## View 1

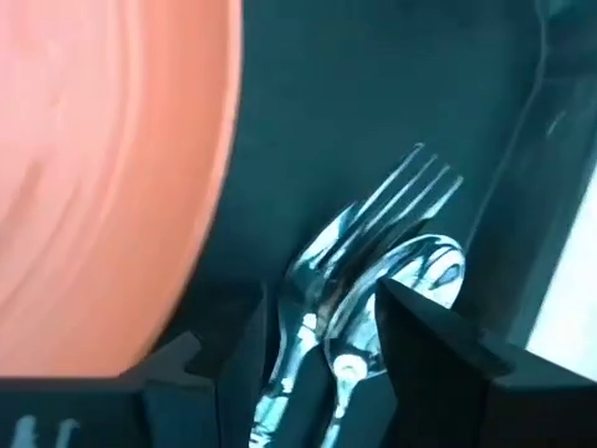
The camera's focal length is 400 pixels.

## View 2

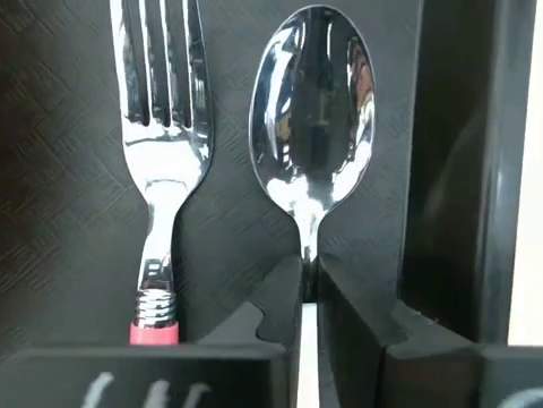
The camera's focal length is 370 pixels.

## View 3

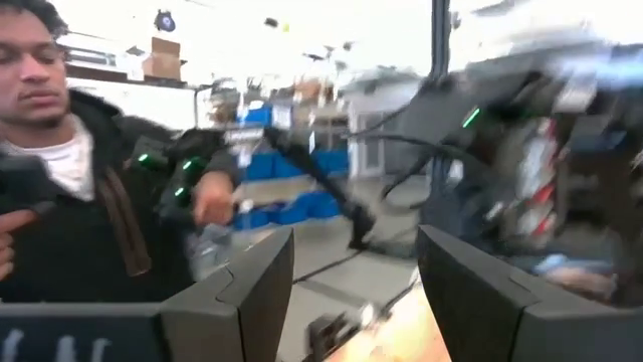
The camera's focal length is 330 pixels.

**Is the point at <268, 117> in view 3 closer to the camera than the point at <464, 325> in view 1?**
nope

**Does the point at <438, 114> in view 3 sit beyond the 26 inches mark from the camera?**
nope

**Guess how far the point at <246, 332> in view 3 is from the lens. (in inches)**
2.4 inches

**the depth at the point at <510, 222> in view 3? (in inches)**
11.3 inches

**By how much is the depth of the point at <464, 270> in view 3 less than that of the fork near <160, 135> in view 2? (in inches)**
1.2 inches

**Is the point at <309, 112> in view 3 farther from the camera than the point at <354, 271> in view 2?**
yep

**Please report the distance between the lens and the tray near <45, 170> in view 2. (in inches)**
4.3 inches

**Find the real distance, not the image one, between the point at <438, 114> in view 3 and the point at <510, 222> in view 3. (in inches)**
4.6 inches

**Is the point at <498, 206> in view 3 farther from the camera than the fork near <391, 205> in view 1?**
yep

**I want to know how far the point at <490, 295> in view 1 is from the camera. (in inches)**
5.6 inches

